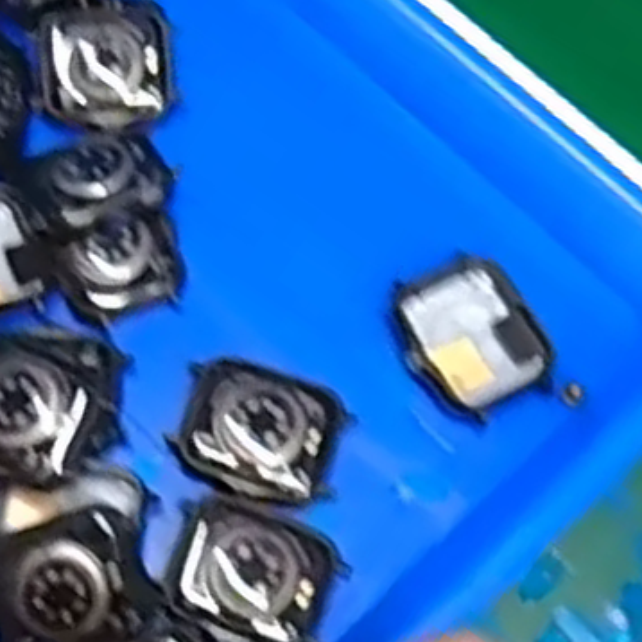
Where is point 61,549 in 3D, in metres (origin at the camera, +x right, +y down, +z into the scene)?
(-0.067, 0.059, 0.314)

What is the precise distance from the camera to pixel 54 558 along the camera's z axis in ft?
1.026

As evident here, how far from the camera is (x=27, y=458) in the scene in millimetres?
325

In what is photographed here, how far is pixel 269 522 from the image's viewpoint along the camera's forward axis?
0.341 metres

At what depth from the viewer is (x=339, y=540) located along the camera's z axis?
1.139 feet

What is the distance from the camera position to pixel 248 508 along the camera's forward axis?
1.127ft

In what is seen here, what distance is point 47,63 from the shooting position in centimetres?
38.5

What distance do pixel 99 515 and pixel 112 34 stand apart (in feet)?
0.517

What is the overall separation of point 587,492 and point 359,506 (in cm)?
6.1

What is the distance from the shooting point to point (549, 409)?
0.370 metres

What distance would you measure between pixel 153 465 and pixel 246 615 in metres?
0.052

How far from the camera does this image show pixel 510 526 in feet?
1.115

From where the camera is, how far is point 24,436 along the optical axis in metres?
0.326

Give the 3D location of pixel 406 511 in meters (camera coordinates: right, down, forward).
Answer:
(0.023, 0.054, 0.356)

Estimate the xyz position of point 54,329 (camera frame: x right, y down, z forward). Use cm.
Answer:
(-7.8, 0.2, 35.5)
